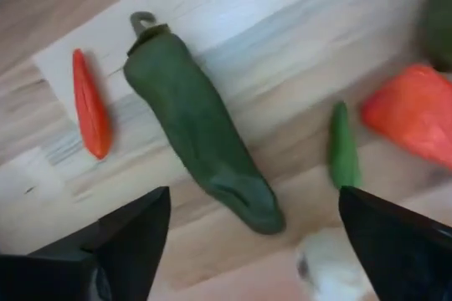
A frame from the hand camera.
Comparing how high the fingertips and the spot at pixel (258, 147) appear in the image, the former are lower.
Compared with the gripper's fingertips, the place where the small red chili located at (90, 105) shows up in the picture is higher.
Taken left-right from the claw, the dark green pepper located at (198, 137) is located 26 millimetres left.
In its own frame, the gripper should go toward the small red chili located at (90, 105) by 88 millimetres left and 29 millimetres up.
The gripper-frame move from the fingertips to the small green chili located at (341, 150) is 50 millimetres right, 6 millimetres up and 44 millimetres forward.
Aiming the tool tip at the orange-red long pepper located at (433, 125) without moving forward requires 83 millimetres right and 25 millimetres up.
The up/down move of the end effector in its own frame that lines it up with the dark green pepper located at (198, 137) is 17 millimetres up.
